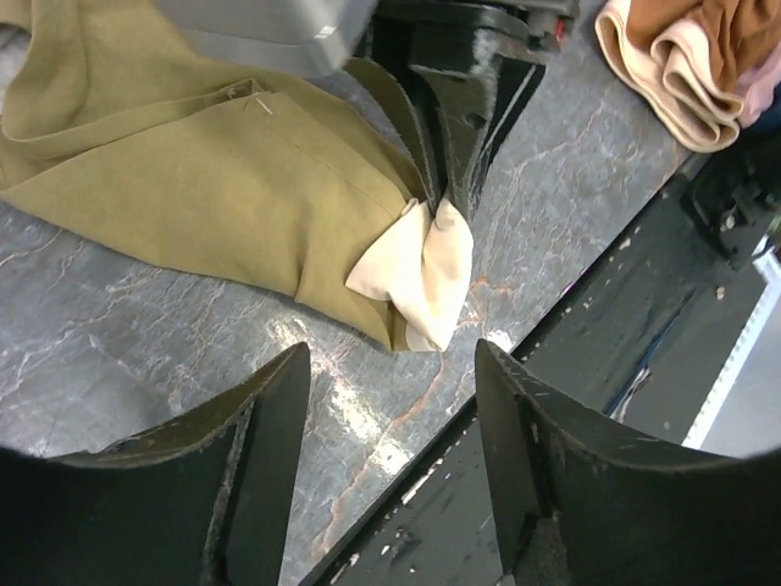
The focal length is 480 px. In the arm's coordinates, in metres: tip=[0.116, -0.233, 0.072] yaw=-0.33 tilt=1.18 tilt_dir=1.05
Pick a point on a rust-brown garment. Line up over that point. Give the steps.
Rust-brown garment: pixel (741, 29)
Going straight down, the gripper lands at: (329, 373)
Error right in the image ≈ 0.293 m
Error up in the image ≈ 0.260 m
Image right, in the arm's axes = (cos(yaw), sin(yaw)) = (cos(-0.33), sin(-0.33)) = (0.946, -0.324)
Image up, in the arm's axes = (-sin(yaw), cos(yaw)) = (0.324, 0.946)
Move = error right × image right + error up × image up = 0.293 × (0.946, -0.324) + 0.260 × (0.324, 0.946) = (0.361, 0.151) m
Goal = tip + move = (0.116, -0.233) + (0.361, 0.151) = (0.477, -0.082) m
Length of the move = √(0.361² + 0.151²) = 0.391 m
Lined up before moving (within 0.02 m)? 0.391 ≥ 0.02, so no
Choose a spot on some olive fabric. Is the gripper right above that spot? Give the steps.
Olive fabric: pixel (193, 164)
Going straight down, the gripper lands at: (329, 373)
Error right in the image ≈ -0.063 m
Error up in the image ≈ 0.079 m
Image right, in the arm's axes = (cos(yaw), sin(yaw)) = (cos(-0.33), sin(-0.33)) = (0.946, -0.324)
Image up, in the arm's axes = (-sin(yaw), cos(yaw)) = (0.324, 0.946)
Move = error right × image right + error up × image up = -0.063 × (0.946, -0.324) + 0.079 × (0.324, 0.946) = (-0.034, 0.095) m
Goal = tip + move = (0.116, -0.233) + (-0.034, 0.095) = (0.082, -0.138) m
Length of the move = √((-0.034)² + 0.095²) = 0.101 m
Lined up (within 0.02 m)? 0.101 ≥ 0.02, so no
